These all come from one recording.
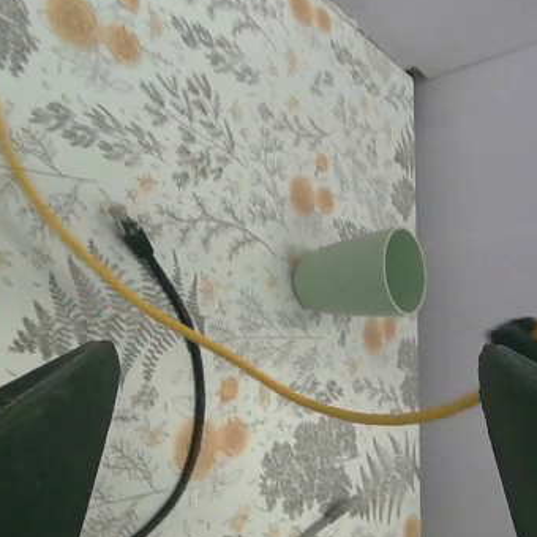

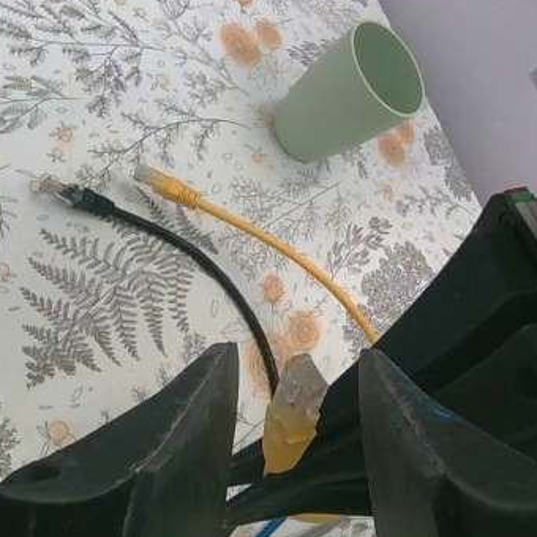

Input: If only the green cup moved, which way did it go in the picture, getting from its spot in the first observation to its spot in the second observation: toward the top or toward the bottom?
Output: toward the top
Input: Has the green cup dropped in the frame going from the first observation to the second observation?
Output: no
